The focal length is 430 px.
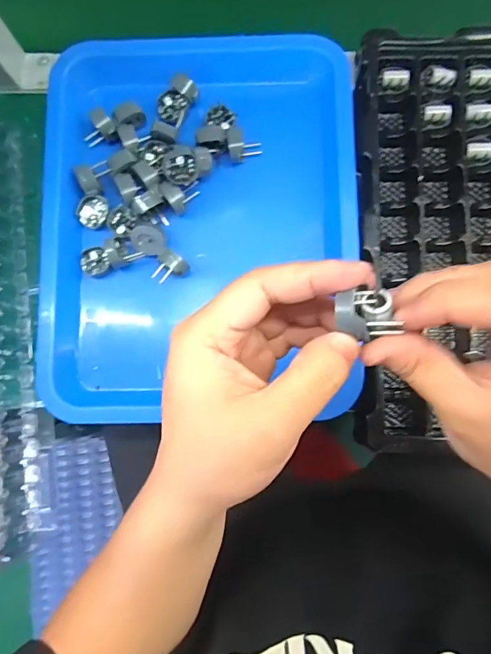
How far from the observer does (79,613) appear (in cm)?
27.3

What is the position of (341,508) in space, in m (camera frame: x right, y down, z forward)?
(0.073, 0.139, 0.333)

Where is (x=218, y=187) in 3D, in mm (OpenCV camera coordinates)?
(-25, -128, 400)

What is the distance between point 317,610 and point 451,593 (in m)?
0.089

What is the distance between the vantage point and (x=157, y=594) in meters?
0.252

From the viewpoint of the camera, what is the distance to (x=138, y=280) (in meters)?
0.403

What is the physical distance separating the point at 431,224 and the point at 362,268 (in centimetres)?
24.7

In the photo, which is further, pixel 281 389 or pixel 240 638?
pixel 240 638

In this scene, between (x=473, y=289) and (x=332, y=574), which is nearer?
(x=473, y=289)

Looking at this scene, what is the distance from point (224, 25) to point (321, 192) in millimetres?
562

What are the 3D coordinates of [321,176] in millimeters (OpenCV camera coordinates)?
(69, -136, 394)

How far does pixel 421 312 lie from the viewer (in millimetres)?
178

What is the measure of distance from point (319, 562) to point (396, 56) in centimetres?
42.8

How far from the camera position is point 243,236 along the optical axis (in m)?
0.404

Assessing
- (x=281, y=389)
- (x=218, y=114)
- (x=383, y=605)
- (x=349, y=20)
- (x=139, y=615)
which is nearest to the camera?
(x=281, y=389)

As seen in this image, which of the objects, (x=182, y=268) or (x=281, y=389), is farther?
(x=182, y=268)

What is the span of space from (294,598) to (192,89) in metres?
0.411

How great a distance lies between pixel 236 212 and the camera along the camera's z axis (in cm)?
40.2

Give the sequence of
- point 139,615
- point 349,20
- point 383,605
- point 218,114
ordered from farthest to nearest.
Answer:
1. point 349,20
2. point 218,114
3. point 383,605
4. point 139,615

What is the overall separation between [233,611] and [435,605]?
132 mm

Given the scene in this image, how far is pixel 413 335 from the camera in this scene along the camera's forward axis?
191mm

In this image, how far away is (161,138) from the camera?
385 mm

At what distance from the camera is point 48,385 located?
355 mm
